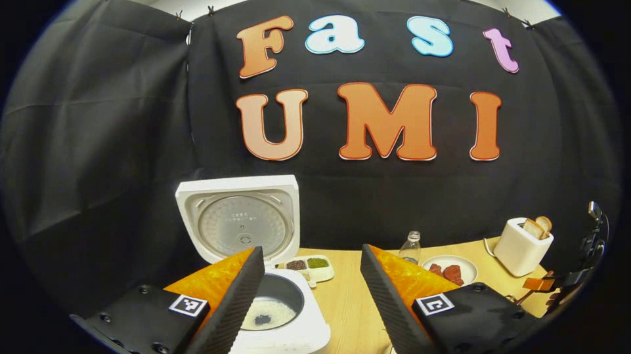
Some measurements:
(1) Of the surface at (227, 89) and the surface at (271, 282), which has the smaller depth?
Solution: Pretty sure it's the surface at (271, 282).
(2) How far does the surface at (227, 100) lie from the point of view of this shot (inches)?
Solution: About 34.1 in.
(3) How far is the surface at (227, 89) from the surface at (202, 165) (inches)?
Solution: roughly 18.0 in
(4) Kindly provide the distance between the surface at (245, 124) and the surface at (214, 94). Report lengths in inches.
Solution: Looks like 10.7 in.
(5) Measure how far the surface at (271, 282) and the surface at (173, 113) are from each other. Report lengths in inches.
Solution: Looks like 35.6 in.
(6) What's the depth of the surface at (173, 113) in this frame (inches)?
Solution: Approximately 30.7 in.
